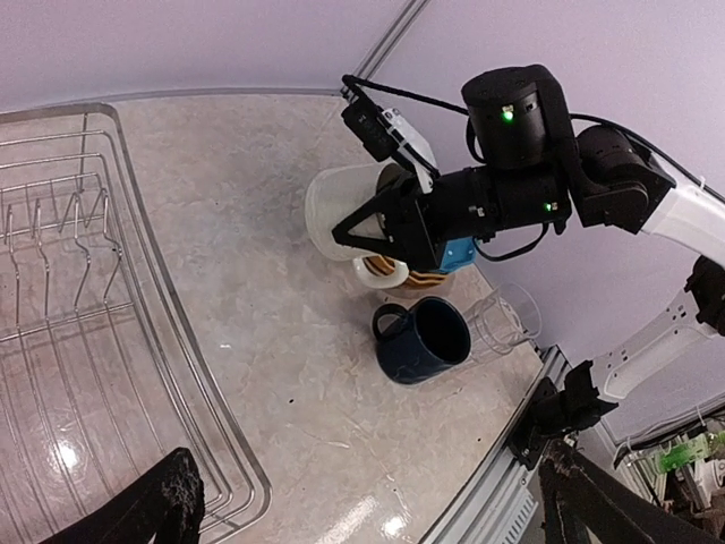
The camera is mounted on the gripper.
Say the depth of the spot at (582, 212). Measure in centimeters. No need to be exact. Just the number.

27

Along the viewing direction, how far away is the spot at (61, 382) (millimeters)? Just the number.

276

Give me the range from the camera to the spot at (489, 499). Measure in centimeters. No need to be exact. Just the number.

46

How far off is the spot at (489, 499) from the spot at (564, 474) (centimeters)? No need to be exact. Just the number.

47

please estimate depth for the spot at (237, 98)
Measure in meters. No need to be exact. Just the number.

0.62

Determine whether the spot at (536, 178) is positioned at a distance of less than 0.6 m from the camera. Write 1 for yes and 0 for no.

1

